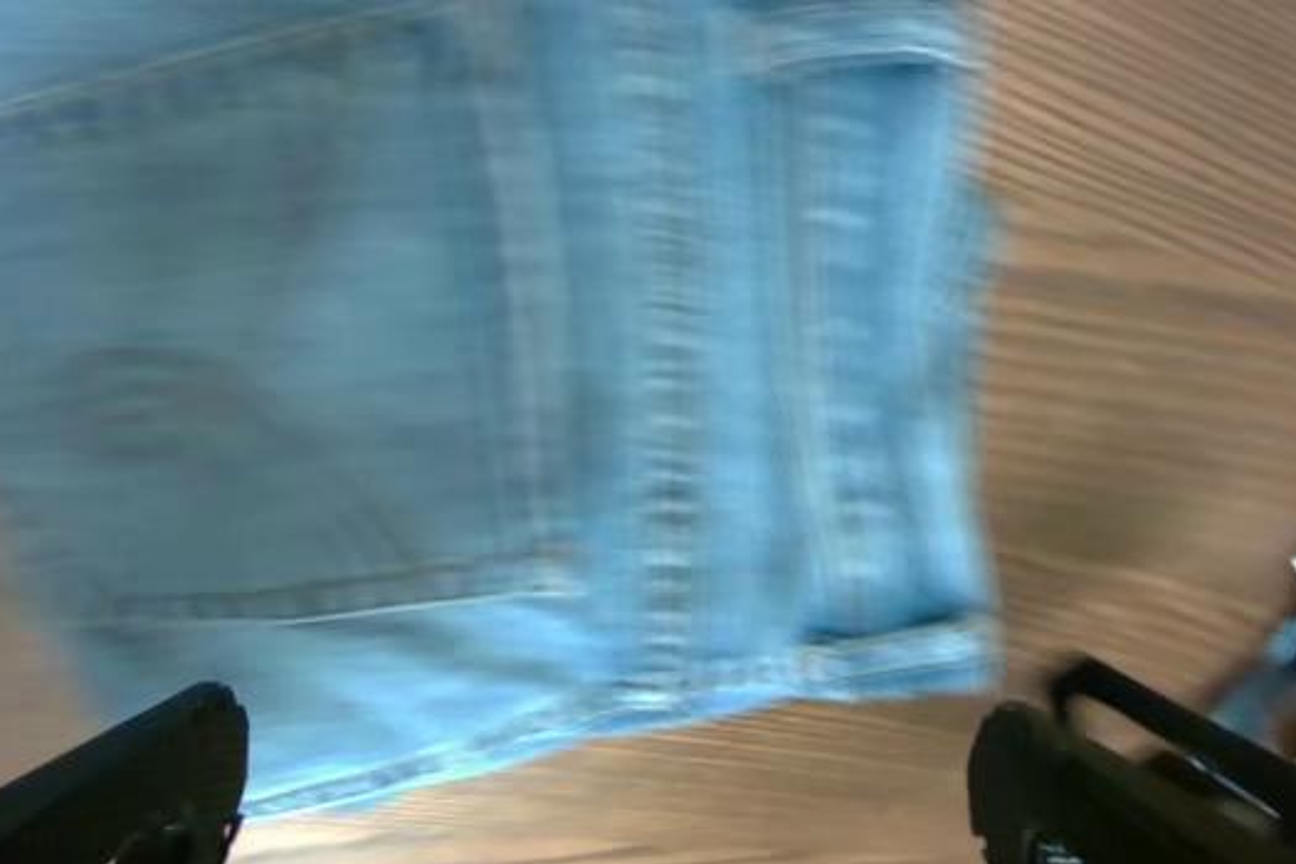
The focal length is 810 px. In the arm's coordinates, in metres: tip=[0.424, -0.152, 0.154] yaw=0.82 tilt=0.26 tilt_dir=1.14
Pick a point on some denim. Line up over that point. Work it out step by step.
Denim: at (428, 312)
Spot straight below the gripper: (482, 367)
Gap right in the picture ≈ -0.015 m
Gap up in the picture ≈ 0.017 m
Picture right, in the arm's axes = (cos(yaw), sin(yaw)) = (cos(0.82), sin(0.82)) = (0.682, 0.731)
Picture up, in the arm's axes = (-sin(yaw), cos(yaw)) = (-0.731, 0.682)
Move = gap right × picture right + gap up × picture up = -0.015 × (0.682, 0.731) + 0.017 × (-0.731, 0.682) = (-0.023, 0.001) m
Goal = tip + move = (0.424, -0.152) + (-0.023, 0.001) = (0.401, -0.151) m
Length of the move = √((-0.023)² + 0.001²) = 0.023 m
Lined up before the move (within 0.02 m)? 0.023 ≥ 0.02, so no
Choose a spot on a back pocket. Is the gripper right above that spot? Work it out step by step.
Back pocket: at (230, 294)
Spot straight below the gripper: (482, 367)
Gap right in the picture ≈ -0.067 m
Gap up in the picture ≈ 0.025 m
Picture right, in the arm's axes = (cos(yaw), sin(yaw)) = (cos(0.82), sin(0.82)) = (0.682, 0.731)
Picture up, in the arm's axes = (-sin(yaw), cos(yaw)) = (-0.731, 0.682)
Move = gap right × picture right + gap up × picture up = -0.067 × (0.682, 0.731) + 0.025 × (-0.731, 0.682) = (-0.064, -0.032) m
Goal = tip + move = (0.424, -0.152) + (-0.064, -0.032) = (0.360, -0.184) m
Length of the move = √((-0.064)² + (-0.032)²) = 0.072 m
Lined up (within 0.02 m)? 0.072 ≥ 0.02, so no
